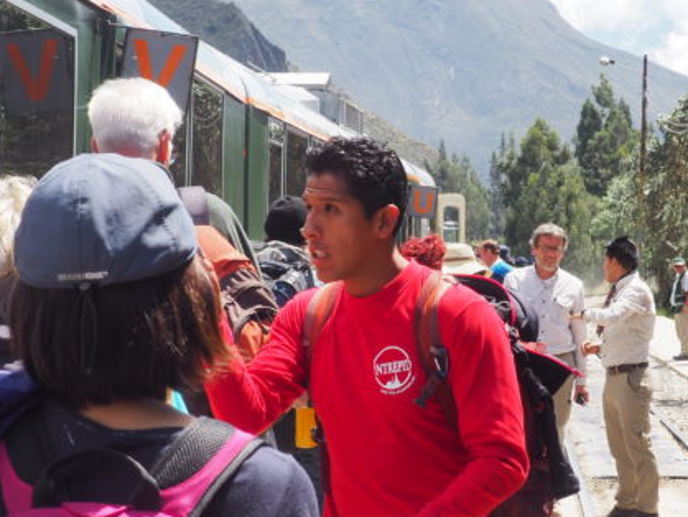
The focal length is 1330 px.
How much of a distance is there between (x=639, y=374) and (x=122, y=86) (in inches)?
236

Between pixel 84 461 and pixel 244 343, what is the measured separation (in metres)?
1.87

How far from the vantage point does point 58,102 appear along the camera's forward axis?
6.70 metres

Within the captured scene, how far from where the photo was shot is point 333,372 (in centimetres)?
307

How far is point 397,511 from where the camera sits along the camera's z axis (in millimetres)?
2987

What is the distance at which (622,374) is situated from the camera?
878 cm

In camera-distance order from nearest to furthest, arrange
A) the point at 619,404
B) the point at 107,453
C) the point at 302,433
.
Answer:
the point at 107,453, the point at 302,433, the point at 619,404

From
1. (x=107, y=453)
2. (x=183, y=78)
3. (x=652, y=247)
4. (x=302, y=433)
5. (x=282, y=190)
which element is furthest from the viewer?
(x=652, y=247)

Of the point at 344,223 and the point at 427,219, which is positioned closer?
the point at 344,223

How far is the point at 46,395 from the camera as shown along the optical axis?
1.74 meters

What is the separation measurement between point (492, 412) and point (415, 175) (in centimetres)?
2370

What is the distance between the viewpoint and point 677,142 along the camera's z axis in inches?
1543

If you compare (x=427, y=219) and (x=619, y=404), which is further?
(x=427, y=219)

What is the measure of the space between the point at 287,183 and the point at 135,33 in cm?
653

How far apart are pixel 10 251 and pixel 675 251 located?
39765 millimetres

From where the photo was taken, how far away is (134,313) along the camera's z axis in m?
1.71

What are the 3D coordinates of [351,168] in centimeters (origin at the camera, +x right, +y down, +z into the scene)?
(2, -20, 298)

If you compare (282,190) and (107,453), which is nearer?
(107,453)

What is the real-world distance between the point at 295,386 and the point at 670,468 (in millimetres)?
8980

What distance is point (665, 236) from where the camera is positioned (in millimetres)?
41501

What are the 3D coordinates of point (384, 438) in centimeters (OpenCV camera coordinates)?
(9, 41, 300)

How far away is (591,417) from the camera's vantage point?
15.5 meters

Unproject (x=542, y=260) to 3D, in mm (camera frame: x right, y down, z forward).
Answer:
(1329, 17, 8921)
